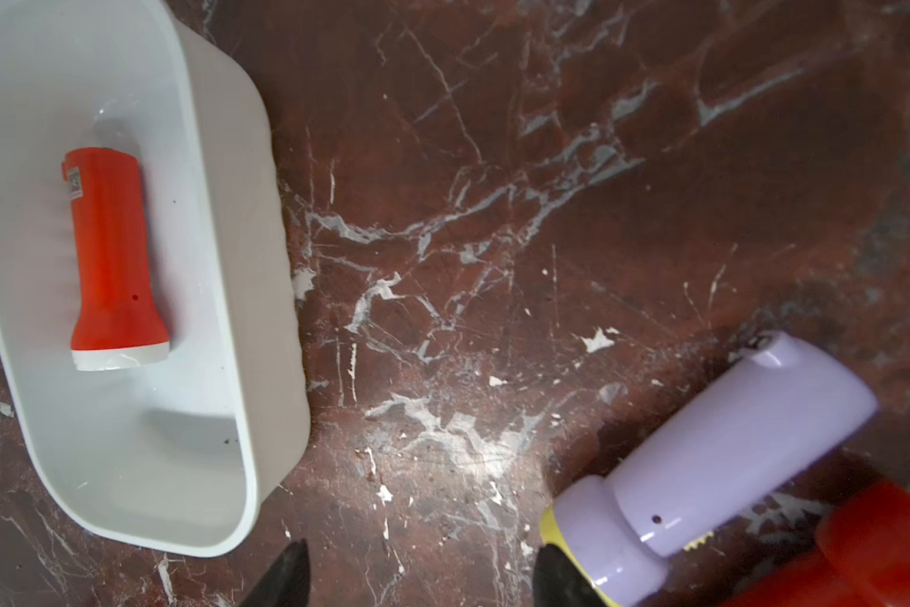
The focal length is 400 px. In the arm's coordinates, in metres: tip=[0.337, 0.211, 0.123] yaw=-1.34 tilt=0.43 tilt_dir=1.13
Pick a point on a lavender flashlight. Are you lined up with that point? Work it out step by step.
Lavender flashlight: pixel (724, 454)
Where the gripper would land: (498, 395)
Error right in the picture ≈ 0.086 m
Error up in the picture ≈ -0.001 m
Picture right, in the arm's axes = (cos(yaw), sin(yaw)) = (cos(-1.34), sin(-1.34)) = (0.229, -0.973)
Picture up, in the arm's axes = (-sin(yaw), cos(yaw)) = (0.973, 0.229)
Move = error right × picture right + error up × picture up = 0.086 × (0.229, -0.973) + (-0.001) × (0.973, 0.229) = (0.019, -0.084) m
Target = tip + move = (0.337, 0.211) + (0.019, -0.084) = (0.356, 0.127) m
Length of the move = √(0.019² + (-0.084)²) = 0.086 m
Lined up (within 0.02 m)? 0.086 ≥ 0.02, so no
